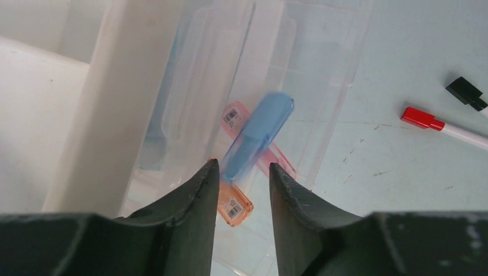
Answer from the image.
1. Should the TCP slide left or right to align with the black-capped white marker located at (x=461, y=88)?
Right.
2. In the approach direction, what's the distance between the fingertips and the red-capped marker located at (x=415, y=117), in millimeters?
~83 mm.
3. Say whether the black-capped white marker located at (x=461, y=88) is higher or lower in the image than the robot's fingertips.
Higher.
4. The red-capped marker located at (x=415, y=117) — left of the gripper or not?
No.
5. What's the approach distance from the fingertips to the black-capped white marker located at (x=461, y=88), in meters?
~0.096 m.
